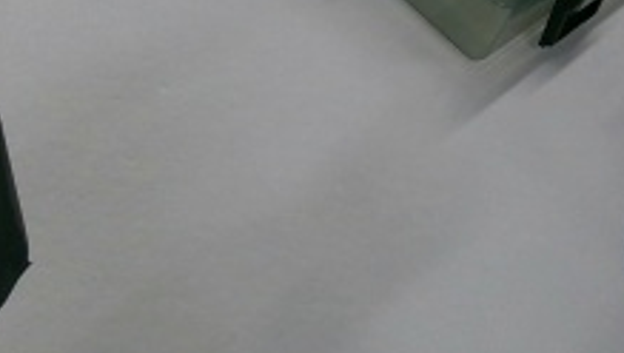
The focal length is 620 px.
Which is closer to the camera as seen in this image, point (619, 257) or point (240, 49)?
point (619, 257)

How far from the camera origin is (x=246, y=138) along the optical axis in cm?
19.8

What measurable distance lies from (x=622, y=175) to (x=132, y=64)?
0.544 feet

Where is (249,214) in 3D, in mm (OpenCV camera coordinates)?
(-19, 12, 186)

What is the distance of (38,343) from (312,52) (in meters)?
0.13

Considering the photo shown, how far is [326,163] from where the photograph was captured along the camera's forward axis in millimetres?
196

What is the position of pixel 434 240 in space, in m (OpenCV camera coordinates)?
(0.037, 0.019, 0.188)

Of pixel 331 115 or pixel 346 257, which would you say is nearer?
pixel 346 257

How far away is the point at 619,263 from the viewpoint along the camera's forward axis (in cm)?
19.1

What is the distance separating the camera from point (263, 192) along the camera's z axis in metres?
0.19

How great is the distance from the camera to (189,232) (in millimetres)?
181

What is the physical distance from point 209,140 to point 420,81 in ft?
0.25

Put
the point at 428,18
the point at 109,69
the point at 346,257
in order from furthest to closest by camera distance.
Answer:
the point at 428,18 > the point at 109,69 > the point at 346,257

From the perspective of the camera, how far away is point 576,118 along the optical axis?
0.21 m

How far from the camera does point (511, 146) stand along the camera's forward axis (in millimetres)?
206

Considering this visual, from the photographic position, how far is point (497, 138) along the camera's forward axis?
0.678ft

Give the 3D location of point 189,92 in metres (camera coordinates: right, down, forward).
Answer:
(-0.040, -0.028, 0.203)

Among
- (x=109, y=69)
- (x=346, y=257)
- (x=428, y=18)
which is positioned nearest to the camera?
(x=346, y=257)

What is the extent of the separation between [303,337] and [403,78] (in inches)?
3.77

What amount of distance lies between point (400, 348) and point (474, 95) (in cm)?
9.2

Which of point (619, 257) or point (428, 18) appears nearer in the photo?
point (619, 257)

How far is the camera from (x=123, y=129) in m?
0.20

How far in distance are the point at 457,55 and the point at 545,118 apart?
3.7 cm
